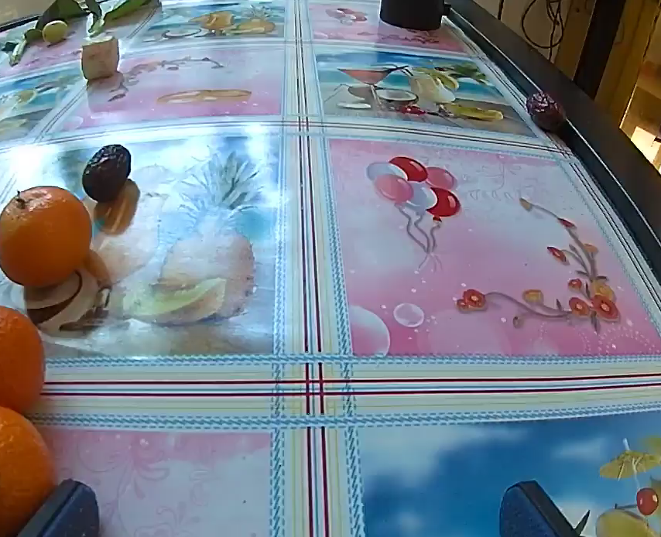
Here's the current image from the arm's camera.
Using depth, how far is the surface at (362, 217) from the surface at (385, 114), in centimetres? 9.4 cm
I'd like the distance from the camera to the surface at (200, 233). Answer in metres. 0.170 m
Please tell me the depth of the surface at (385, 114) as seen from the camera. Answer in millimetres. 247 mm
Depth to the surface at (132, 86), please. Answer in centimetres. 27.1 cm
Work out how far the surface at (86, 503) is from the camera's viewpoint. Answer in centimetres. 8.7 cm
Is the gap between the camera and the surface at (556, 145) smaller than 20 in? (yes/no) yes
